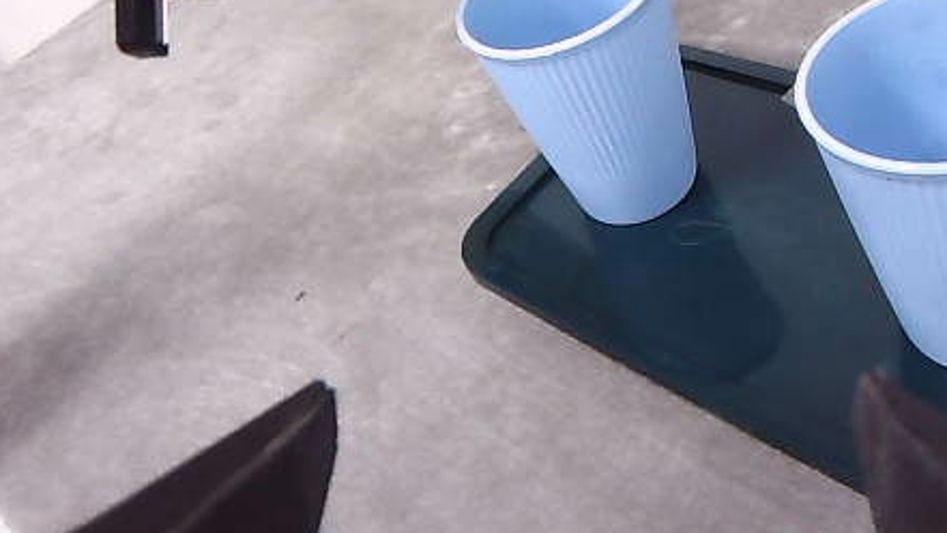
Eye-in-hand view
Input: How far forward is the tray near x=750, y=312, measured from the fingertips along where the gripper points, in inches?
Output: approximately 8.3 inches
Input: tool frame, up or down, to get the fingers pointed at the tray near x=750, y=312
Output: down
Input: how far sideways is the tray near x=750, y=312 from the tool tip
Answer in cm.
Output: 5.7 centimeters to the right
